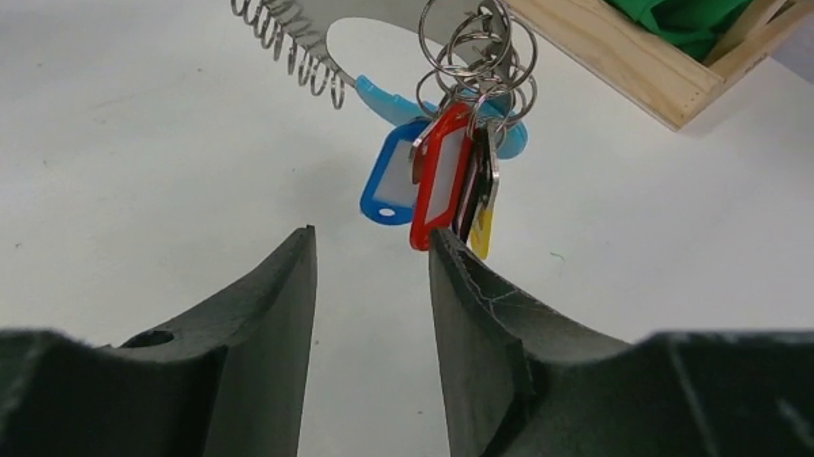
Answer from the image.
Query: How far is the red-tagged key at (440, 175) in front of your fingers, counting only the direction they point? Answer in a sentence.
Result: Moving straight along its axis, the tool tip reaches the level of the red-tagged key at (440, 175) after 0.013 m.
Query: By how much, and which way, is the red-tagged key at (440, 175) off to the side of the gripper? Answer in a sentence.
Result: The arm's lateral step to align the jaws with the red-tagged key at (440, 175) is 0.019 m right.
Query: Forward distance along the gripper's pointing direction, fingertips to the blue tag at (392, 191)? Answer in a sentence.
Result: Looking down the gripper's axis, the fingertips are behind the blue tag at (392, 191) by 0.028 m.
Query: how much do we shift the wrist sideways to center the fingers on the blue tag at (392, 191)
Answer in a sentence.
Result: The left-right offset of the blue tag at (392, 191) with respect to the end effector is 0.006 m right.
